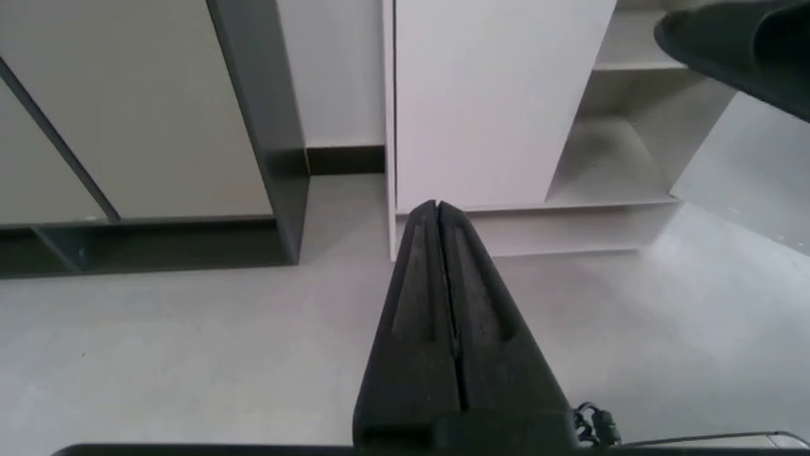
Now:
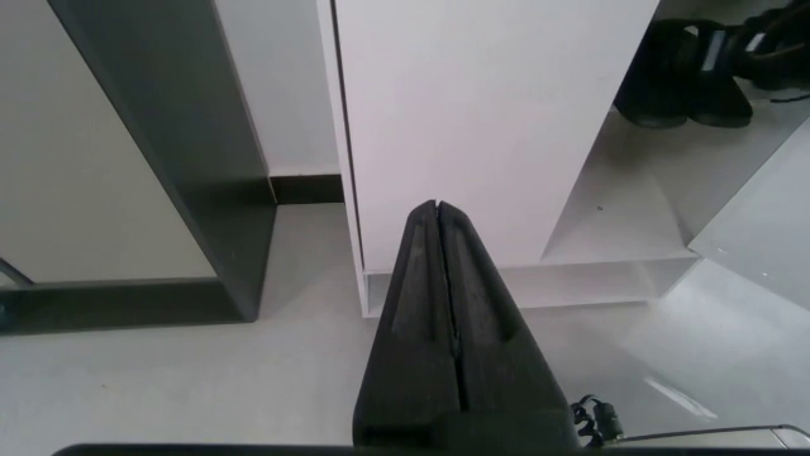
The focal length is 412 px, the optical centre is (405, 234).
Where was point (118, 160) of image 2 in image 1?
[213, 101]
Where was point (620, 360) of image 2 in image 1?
[615, 296]
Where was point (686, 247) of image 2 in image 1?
[668, 194]
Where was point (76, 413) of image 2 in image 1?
[148, 336]
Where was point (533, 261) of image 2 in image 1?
[537, 204]
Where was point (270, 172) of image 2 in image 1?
[306, 144]
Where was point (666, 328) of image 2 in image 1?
[655, 271]
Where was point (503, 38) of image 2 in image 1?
[514, 0]
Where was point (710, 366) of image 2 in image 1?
[693, 301]
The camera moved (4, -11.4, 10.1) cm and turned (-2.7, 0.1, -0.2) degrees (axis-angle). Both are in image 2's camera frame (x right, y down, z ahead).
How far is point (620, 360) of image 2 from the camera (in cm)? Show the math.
In image 1: (615, 296)
Lens distortion: small
With the camera's turn undone = (615, 296) rotated by (2.7, -0.1, 0.2) degrees = (613, 277)
Disparity in y = 277 − 360 = -83 px
Pixels from centre = 277 − 234 = 43 px
Depth = (focal length × move down − pixels from centre × move ahead) / disparity = (412 × (-11.4) − 43 × 10.1) / (-83) = (-4696.8 − 434.3) / (-83) = -5131.1 / (-83) = 61.8 cm
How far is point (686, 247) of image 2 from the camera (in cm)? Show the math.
In image 1: (668, 194)
Lens distortion: small
With the camera's turn undone = (668, 194) rotated by (2.7, -0.1, 0.2) degrees = (669, 175)
Disparity in y = 175 − 247 = -72 px
Pixels from centre = 175 − 234 = -59 px
Depth = (focal length × move down − pixels from centre × move ahead) / disparity = (412 × (-11.4) − (-59) × 10.1) / (-72) = (-4696.8 − (-595.9)) / (-72) = -4100.9 / (-72) = 57.0 cm
